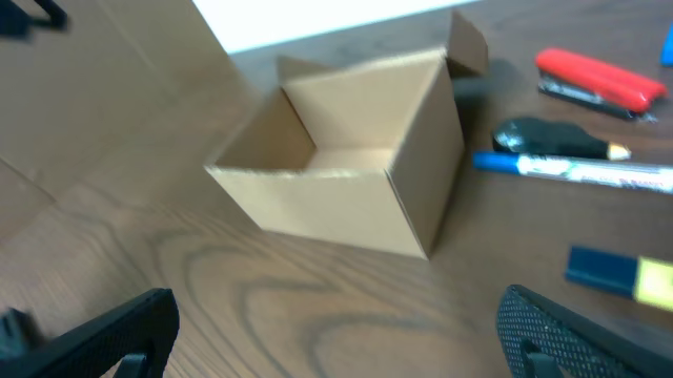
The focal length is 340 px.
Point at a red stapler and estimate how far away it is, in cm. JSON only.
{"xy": [580, 79], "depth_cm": 29.1}
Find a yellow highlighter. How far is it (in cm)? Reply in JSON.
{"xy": [632, 277], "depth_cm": 18.8}
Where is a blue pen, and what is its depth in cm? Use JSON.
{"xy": [620, 174], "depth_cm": 23.6}
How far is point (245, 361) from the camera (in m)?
0.276
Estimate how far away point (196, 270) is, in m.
0.382
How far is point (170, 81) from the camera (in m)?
0.950
